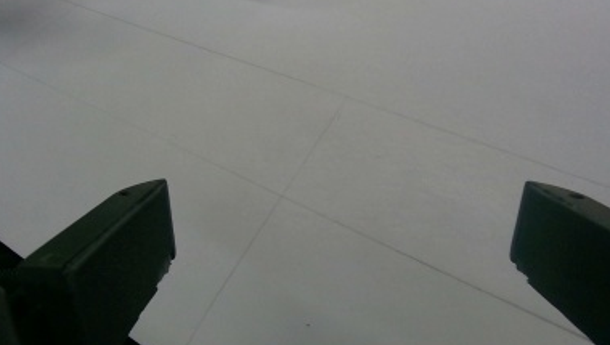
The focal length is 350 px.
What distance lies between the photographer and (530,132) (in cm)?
22.9

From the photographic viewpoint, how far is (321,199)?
0.22 meters

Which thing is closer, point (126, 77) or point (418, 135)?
point (418, 135)

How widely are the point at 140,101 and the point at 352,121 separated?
0.17m

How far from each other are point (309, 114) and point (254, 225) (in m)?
0.09

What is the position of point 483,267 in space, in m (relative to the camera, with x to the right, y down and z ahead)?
(0.097, 0.051, 0.187)

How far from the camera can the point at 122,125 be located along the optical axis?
264 mm

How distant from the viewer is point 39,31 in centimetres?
33.7

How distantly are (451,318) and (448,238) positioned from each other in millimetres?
43

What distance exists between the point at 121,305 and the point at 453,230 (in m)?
0.18

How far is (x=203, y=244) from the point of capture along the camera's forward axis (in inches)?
8.22

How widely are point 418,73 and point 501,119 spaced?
6.9 cm

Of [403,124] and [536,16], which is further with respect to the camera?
[536,16]

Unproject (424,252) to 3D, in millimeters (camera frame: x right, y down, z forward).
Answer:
(67, 45, 194)

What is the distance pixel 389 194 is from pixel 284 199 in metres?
0.07

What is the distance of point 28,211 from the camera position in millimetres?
232

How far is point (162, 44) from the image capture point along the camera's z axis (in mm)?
311

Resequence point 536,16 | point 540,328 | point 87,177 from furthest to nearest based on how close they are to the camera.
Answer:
point 536,16 → point 87,177 → point 540,328

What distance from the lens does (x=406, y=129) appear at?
0.24 metres

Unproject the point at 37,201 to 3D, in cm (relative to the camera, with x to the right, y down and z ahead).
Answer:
(-18.0, 2.0, 23.5)

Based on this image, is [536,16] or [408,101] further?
[536,16]

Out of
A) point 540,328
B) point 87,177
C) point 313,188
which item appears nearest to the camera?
point 540,328

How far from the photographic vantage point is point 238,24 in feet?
1.03
